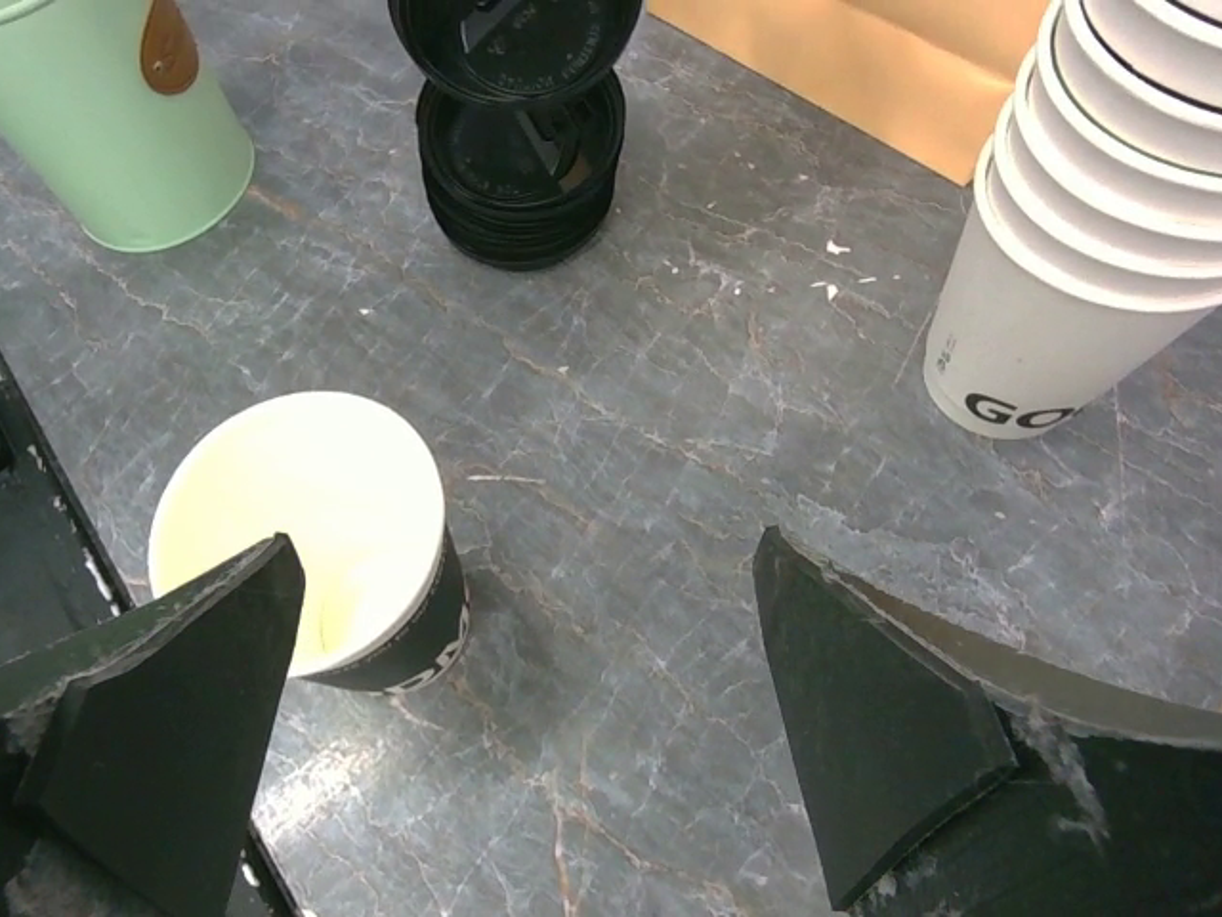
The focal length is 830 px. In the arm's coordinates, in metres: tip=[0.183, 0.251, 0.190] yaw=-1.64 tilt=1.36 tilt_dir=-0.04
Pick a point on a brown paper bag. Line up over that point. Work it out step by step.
Brown paper bag: at (905, 65)
Spot straight below the gripper: (591, 725)
Offset right in the picture ≈ 0.157 m
Offset up in the picture ≈ 0.278 m
Picture right, in the arm's axes = (cos(yaw), sin(yaw)) = (cos(-1.64), sin(-1.64)) = (-0.069, -0.998)
Picture up, in the arm's axes = (-sin(yaw), cos(yaw)) = (0.998, -0.069)
Move = offset right * picture right + offset up * picture up = 0.157 * (-0.069, -0.998) + 0.278 * (0.998, -0.069) = (0.267, -0.176) m
Goal = tip + move = (0.183, 0.251) + (0.267, -0.176) = (0.450, 0.075) m
Length of the move = sqrt(0.267^2 + (-0.176)^2) = 0.320 m
Lined up before the move (within 0.02 m)? 0.320 >= 0.02, so no
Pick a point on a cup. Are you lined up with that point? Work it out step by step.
Cup: at (310, 469)
Spot straight below the gripper: (591, 725)
Offset right in the picture ≈ -0.079 m
Offset up in the picture ≈ 0.062 m
Picture right, in the arm's axes = (cos(yaw), sin(yaw)) = (cos(-1.64), sin(-1.64)) = (-0.069, -0.998)
Picture up, in the arm's axes = (-sin(yaw), cos(yaw)) = (0.998, -0.069)
Move = offset right * picture right + offset up * picture up = -0.079 * (-0.069, -0.998) + 0.062 * (0.998, -0.069) = (0.067, 0.075) m
Goal = tip + move = (0.183, 0.251) + (0.067, 0.075) = (0.250, 0.326) m
Length of the move = sqrt(0.067^2 + 0.075^2) = 0.101 m
Lined up (within 0.02 m)? 0.101 >= 0.02, so no
